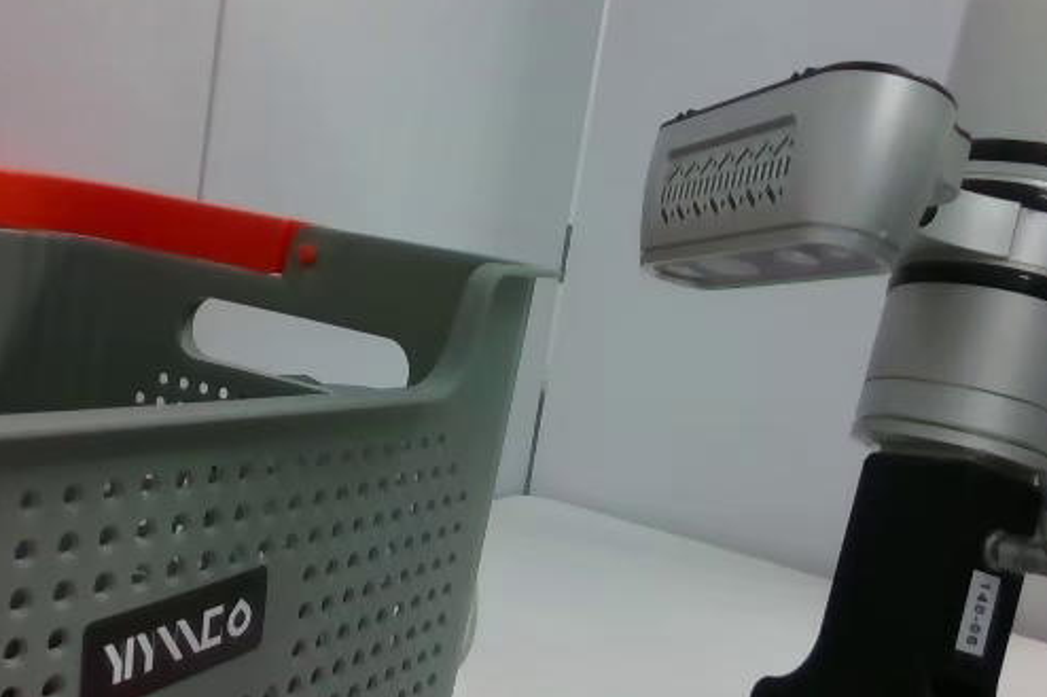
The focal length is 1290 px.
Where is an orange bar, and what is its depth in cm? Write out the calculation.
Location: (47, 206)
Opposite edges: (42, 231), (49, 176)
Apparent span = √((49 - 42)² + (231 - 176)²) = 55 px
Actual span ≈ 2.3 cm
Depth = focal length · actual span / apparent span = 1290 · 2.3 / 55 = 53.9 cm
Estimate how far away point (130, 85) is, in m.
0.583
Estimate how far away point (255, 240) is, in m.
0.515
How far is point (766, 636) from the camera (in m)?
0.725
